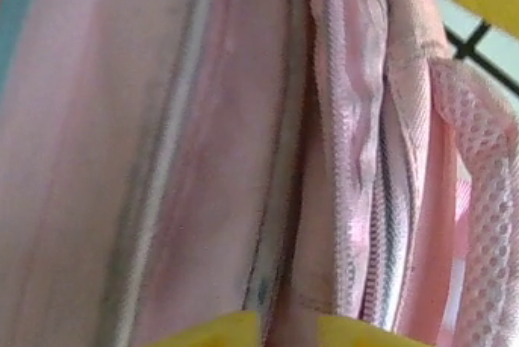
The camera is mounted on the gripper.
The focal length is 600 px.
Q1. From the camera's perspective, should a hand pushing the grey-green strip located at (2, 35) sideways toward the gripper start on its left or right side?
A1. Left.

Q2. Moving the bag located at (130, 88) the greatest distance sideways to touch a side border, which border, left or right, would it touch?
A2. Right.

